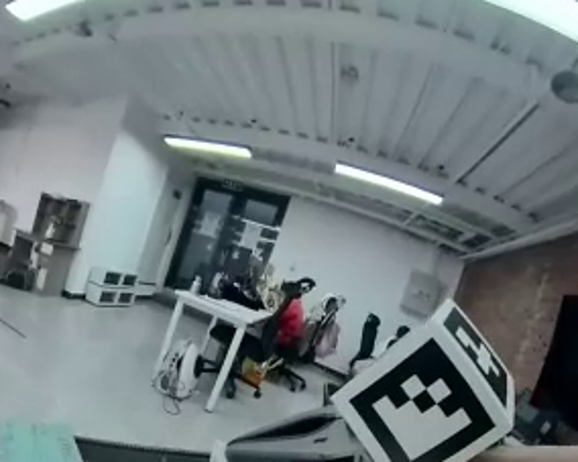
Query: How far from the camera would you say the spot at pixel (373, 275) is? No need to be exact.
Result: 534 cm
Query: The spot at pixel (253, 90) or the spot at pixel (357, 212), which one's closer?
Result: The spot at pixel (253, 90)
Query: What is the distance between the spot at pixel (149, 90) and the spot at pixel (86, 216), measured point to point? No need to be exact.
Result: 180 cm
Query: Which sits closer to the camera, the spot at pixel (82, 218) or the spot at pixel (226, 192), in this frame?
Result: The spot at pixel (82, 218)
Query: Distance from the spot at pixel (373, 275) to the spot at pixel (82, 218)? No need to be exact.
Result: 449 cm
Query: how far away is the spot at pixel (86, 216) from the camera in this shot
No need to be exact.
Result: 344 cm
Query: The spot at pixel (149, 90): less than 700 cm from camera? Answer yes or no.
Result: Yes
